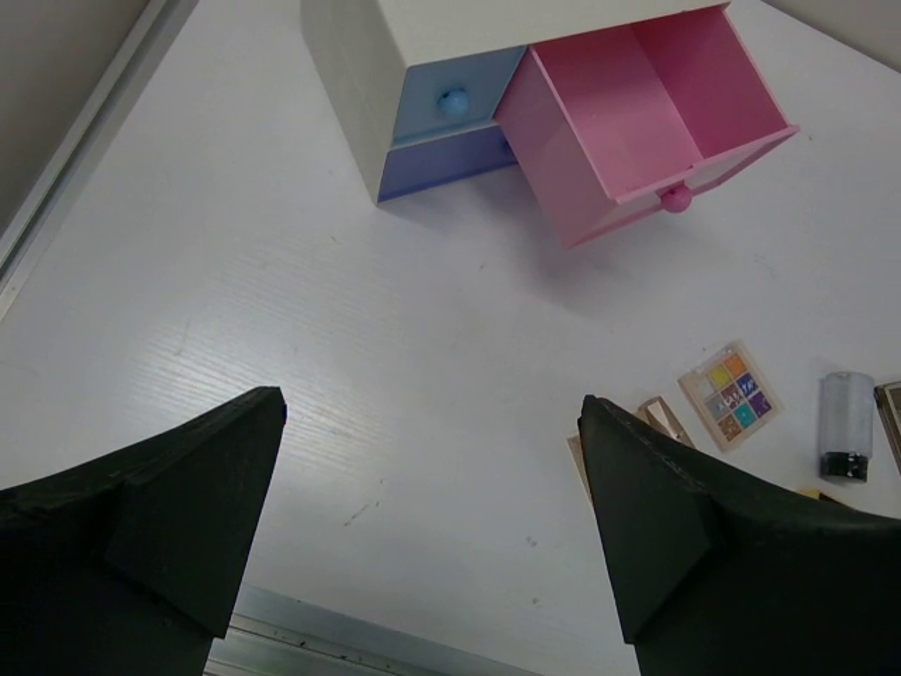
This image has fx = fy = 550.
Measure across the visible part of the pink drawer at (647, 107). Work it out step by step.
Physical size ~ 16.2 cm
Opposite edges: (524, 171), (748, 56)
Apparent size = sqrt((748 - 524)**2 + (171 - 56)**2) = 252 px
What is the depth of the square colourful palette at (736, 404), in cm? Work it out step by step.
Physical size ~ 6.9 cm
Opposite edges: (708, 362), (754, 431)
Apparent size = sqrt((754 - 708)**2 + (431 - 362)**2) = 83 px
Distance = focal length * physical size / apparent size = 550 * 6.9 / 83 = 45.7 cm
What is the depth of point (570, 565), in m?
0.403
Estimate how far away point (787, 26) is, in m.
0.600
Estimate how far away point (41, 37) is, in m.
0.382
